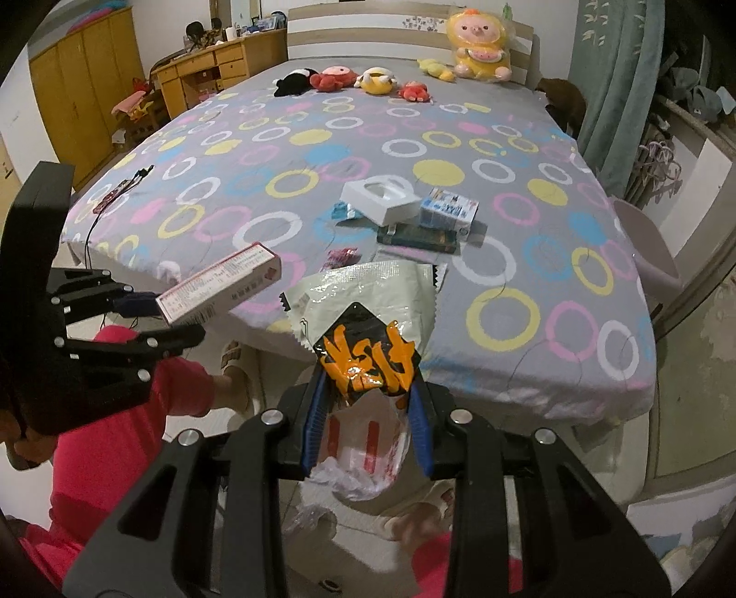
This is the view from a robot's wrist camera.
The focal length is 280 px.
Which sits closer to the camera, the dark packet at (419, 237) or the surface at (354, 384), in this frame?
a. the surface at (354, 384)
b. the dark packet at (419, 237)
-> a
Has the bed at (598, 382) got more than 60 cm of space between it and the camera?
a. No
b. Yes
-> a
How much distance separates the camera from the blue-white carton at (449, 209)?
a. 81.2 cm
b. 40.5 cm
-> b
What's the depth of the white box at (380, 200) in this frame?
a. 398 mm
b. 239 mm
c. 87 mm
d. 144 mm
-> a
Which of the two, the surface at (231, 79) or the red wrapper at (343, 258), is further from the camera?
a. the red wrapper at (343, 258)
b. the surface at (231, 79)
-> b
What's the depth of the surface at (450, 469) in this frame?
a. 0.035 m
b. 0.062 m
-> b
